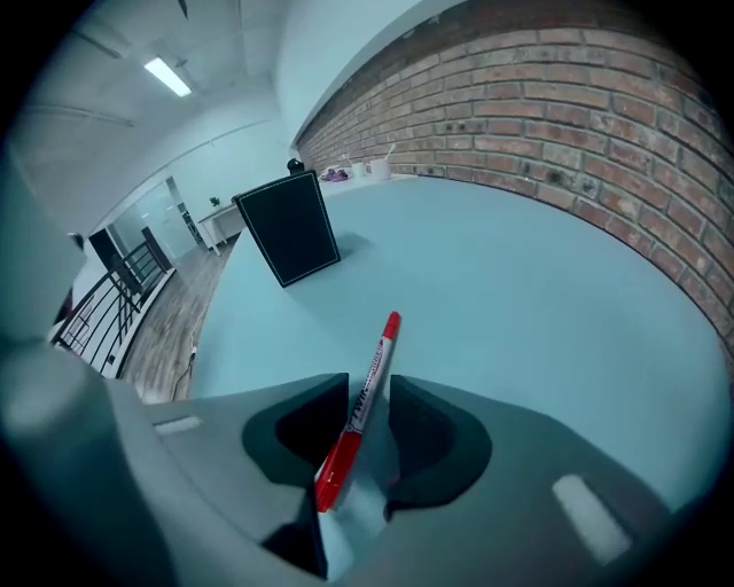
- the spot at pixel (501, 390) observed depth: 8.9cm
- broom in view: No
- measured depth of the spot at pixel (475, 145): 41.8cm
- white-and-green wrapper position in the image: Not found
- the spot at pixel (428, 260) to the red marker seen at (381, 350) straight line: 13.2cm
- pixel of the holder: (288, 228)
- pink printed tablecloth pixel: Not in the image
